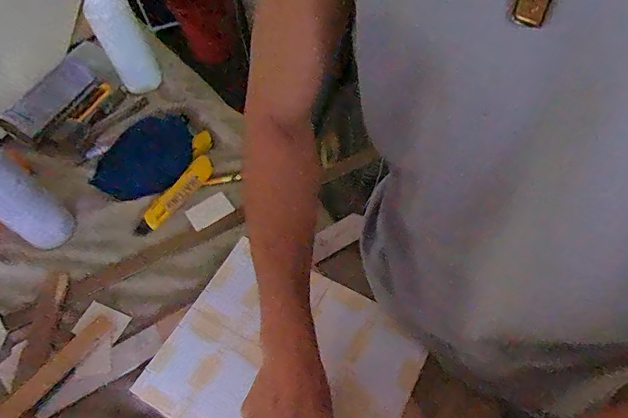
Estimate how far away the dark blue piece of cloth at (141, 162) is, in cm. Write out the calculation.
Edge pixels: (186, 116), (113, 198)
True size ≈ 17.5 cm
Size in the image = √((186 - 113)² + (198 - 116)²) = 110 px
Focal length ≈ 400 px
Distance from the camera = focal length × true size / size in the image = 400 × 17.5 / 110 = 63.6 cm
